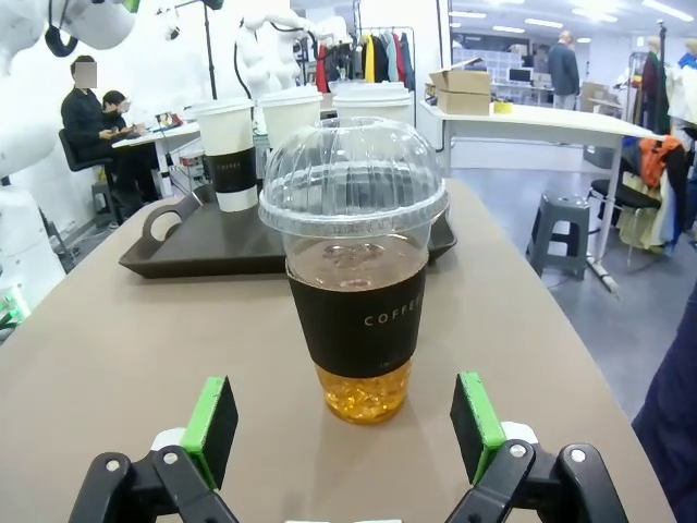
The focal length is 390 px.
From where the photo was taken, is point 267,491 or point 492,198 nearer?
point 267,491

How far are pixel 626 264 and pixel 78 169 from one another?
150.36 inches

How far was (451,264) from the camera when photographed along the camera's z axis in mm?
410

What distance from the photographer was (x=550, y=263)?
200.3 centimetres

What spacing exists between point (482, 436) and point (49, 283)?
0.781 metres

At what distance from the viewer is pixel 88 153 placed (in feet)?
7.731

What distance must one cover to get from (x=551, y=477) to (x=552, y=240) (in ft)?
7.747

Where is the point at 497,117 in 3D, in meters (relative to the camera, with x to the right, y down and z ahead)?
(0.594, -0.622, 1.428)

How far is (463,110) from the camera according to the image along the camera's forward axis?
1.445m

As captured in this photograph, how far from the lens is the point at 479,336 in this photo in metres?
0.308

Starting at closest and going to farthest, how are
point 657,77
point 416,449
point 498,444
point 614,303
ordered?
point 498,444 < point 416,449 < point 614,303 < point 657,77

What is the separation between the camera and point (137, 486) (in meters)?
0.080

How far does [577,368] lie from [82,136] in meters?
3.130

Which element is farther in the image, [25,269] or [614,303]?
[614,303]

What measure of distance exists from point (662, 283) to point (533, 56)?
170.56 inches

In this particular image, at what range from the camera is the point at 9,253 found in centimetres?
51.7

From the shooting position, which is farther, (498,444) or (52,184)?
(52,184)

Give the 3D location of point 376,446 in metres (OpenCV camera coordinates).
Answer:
(0.016, 0.106, 0.225)

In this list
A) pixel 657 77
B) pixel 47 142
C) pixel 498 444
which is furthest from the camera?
pixel 657 77

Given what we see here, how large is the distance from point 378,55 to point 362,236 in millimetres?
3942

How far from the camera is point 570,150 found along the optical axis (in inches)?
164.58

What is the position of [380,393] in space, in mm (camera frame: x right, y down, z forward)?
(18, 71, 223)

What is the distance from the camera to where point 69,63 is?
2371 mm
